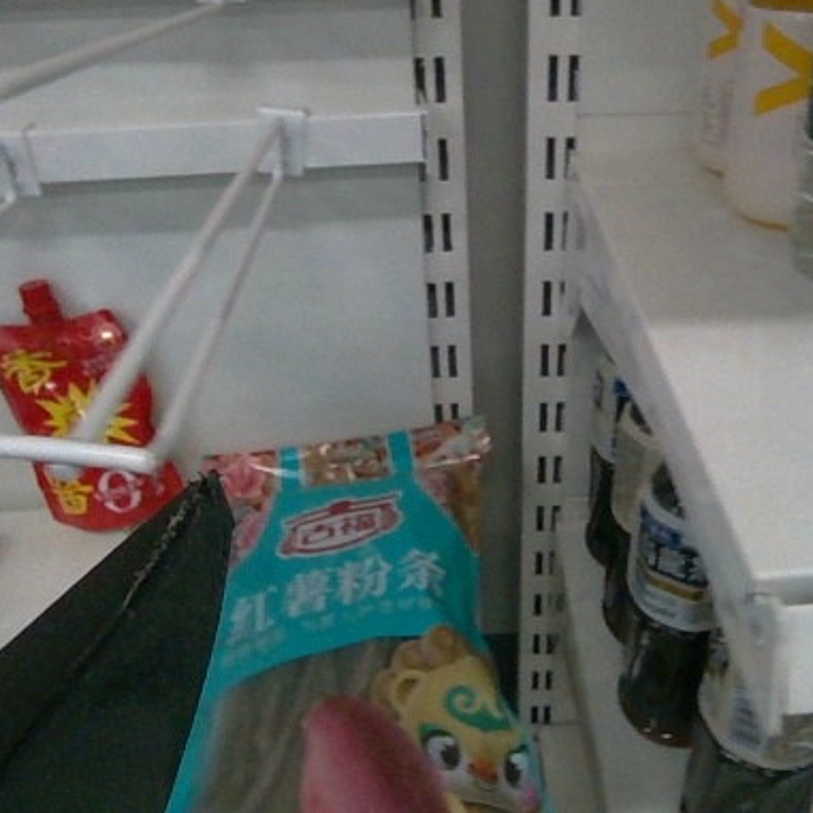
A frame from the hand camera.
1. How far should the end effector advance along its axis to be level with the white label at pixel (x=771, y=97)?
That'd be 30.7 centimeters.
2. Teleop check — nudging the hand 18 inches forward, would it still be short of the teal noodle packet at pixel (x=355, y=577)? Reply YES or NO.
NO
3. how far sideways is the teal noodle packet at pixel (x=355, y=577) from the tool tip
Approximately 8.9 centimeters to the left.
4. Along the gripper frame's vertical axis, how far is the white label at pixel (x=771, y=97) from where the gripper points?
Move the gripper 3.8 centimeters down.
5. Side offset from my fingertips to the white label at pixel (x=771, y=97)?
Just about 11.4 centimeters to the right.
